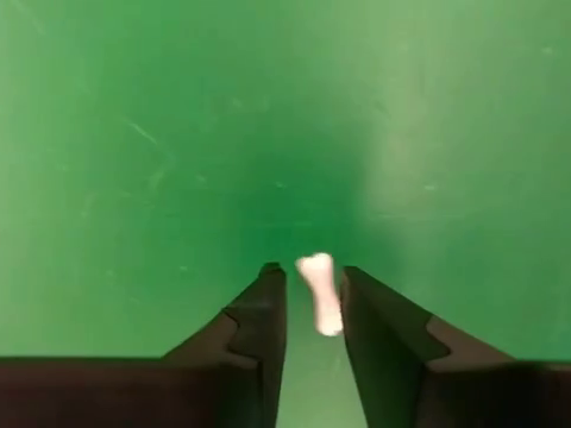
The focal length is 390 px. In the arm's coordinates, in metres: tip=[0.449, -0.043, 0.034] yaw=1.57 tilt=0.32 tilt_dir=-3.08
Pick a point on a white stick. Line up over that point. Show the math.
White stick: at (319, 293)
Spot straight below the gripper: (310, 266)
Offset right in the picture ≈ 0.003 m
Offset up in the picture ≈ -0.010 m
Picture right, in the arm's axes = (cos(yaw), sin(yaw)) = (cos(1.57), sin(1.57)) = (0.001, 1.000)
Picture up, in the arm's axes = (-sin(yaw), cos(yaw)) = (-1.000, 0.001)
Move = offset right × picture right + offset up × picture up = 0.003 × (0.001, 1.000) + (-0.010) × (-1.000, 0.001) = (0.010, 0.003) m
Target = tip + move = (0.449, -0.043) + (0.010, 0.003) = (0.459, -0.040) m
Length of the move = √(0.010² + 0.003²) = 0.010 m
Lined up before moving (within 0.02 m)? 0.010 < 0.02, so yes
